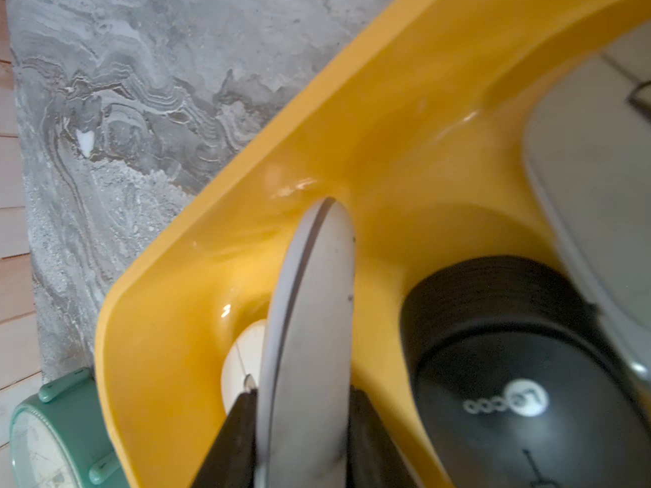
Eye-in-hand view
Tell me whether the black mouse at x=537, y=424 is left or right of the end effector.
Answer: right
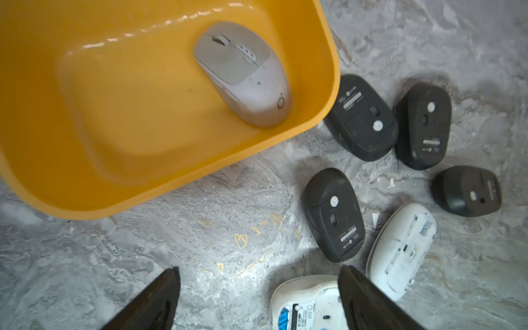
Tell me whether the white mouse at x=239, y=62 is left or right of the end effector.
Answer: left
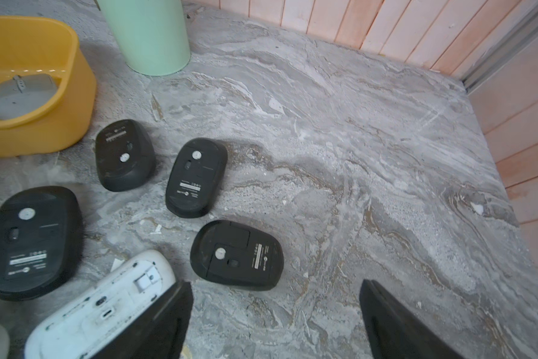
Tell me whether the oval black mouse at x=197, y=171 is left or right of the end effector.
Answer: left
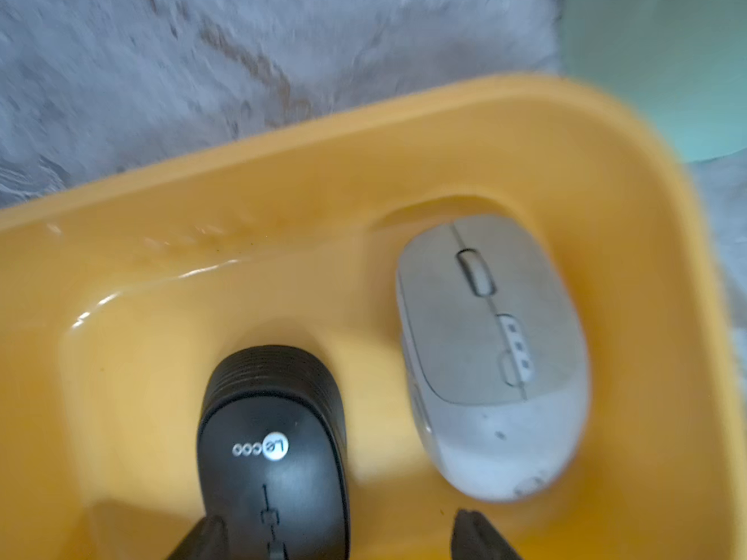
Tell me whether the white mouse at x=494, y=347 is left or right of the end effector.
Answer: right
